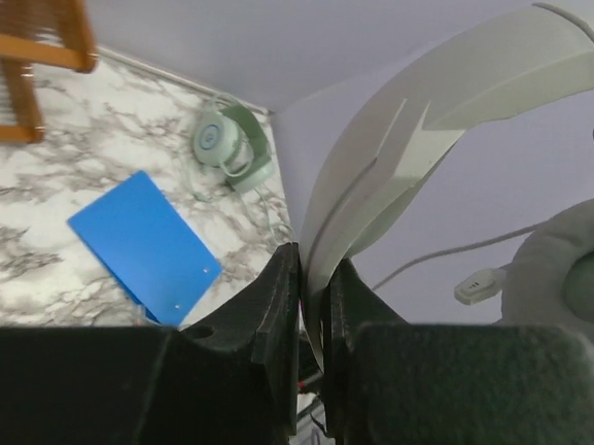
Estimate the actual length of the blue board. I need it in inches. about 8.8 inches
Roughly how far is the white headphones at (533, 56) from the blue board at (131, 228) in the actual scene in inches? about 25.8 inches
